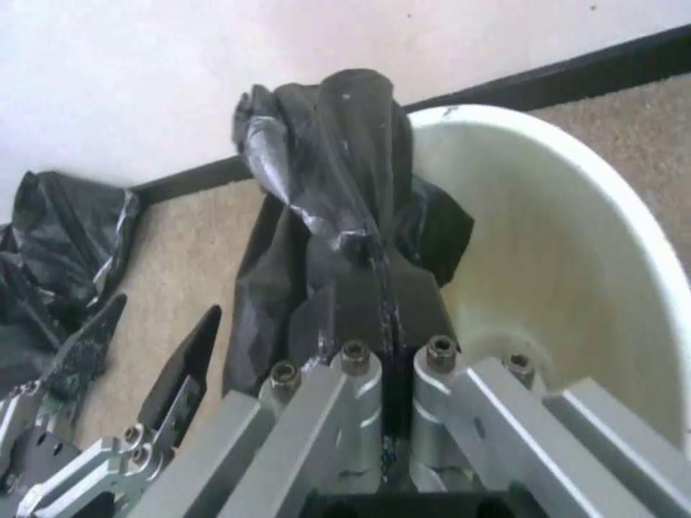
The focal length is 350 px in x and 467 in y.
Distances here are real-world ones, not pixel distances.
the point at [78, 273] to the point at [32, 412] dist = 18.3 in.
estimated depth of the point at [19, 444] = 7.5 in.
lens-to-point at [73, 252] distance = 22.6 in.
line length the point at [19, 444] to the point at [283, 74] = 15.8 in.
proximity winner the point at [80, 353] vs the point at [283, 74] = The point at [80, 353].
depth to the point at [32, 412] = 8.1 in.
